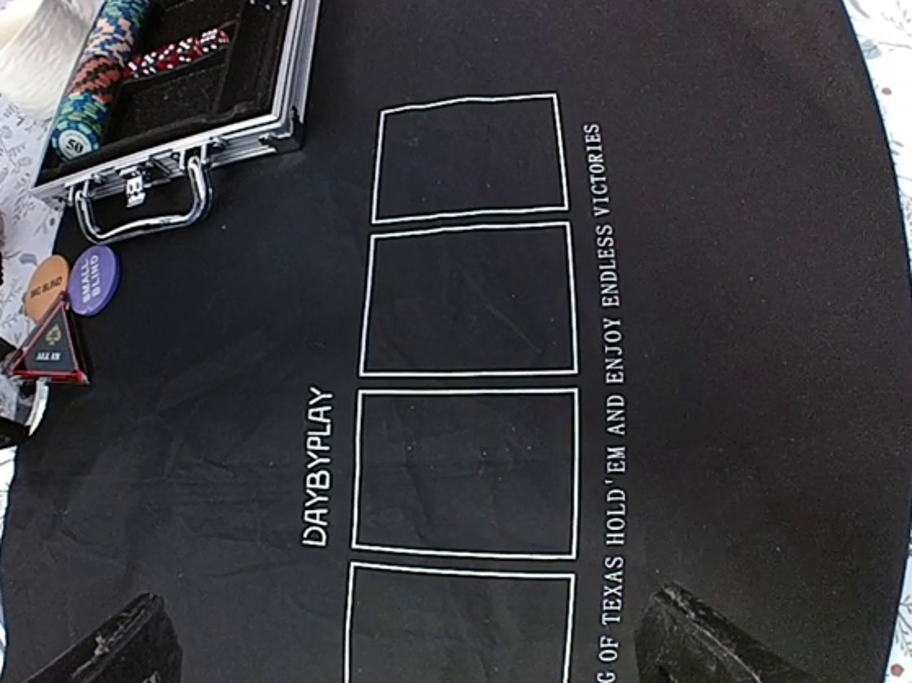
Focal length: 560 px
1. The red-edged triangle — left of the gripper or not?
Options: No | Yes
Yes
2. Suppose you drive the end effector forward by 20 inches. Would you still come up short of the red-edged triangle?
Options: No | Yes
No
